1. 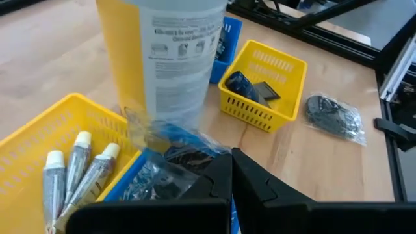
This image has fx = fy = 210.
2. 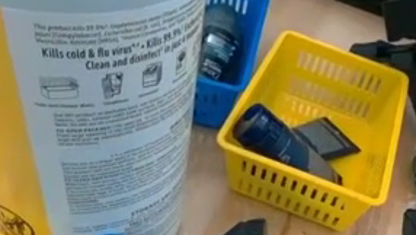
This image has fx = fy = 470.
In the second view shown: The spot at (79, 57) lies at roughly 0.165m from the camera.
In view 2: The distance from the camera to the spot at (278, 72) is 0.401m.
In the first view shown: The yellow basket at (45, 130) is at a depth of 0.219m.
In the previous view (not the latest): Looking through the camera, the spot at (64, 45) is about 0.366m away.
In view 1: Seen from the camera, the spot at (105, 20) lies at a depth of 0.155m.
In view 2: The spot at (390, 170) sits 0.294m from the camera.
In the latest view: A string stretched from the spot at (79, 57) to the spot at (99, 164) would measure 0.054m.
